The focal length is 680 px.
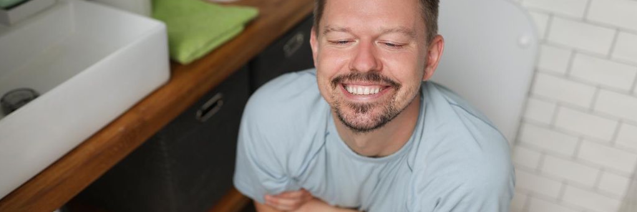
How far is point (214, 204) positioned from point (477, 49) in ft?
2.98

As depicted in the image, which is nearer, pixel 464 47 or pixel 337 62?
pixel 337 62

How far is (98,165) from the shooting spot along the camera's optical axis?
138cm

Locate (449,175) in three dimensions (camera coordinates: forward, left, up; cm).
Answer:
(133, -26, -14)

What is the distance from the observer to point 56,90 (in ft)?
4.18

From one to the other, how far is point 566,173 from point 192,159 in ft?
3.38

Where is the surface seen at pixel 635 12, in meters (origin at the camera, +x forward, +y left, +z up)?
(1.50, -0.70, 0.21)

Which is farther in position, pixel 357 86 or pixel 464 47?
pixel 464 47

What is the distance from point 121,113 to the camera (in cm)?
148

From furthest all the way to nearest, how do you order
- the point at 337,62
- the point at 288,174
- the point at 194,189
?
the point at 194,189 > the point at 288,174 > the point at 337,62

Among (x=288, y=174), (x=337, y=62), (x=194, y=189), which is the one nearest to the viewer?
(x=337, y=62)

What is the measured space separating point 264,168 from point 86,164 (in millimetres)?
389

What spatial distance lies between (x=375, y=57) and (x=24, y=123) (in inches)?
25.7

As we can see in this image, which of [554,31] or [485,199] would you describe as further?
[554,31]

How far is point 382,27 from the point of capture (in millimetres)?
1242

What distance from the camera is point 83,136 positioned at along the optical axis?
138 centimetres

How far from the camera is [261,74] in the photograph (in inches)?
76.1

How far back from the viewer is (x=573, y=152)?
72.1 inches

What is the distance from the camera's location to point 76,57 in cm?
156

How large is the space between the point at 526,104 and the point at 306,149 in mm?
666

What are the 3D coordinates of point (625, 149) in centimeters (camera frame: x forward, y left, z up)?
(176, -79, -11)

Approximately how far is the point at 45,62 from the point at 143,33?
248 mm

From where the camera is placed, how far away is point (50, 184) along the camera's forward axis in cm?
129
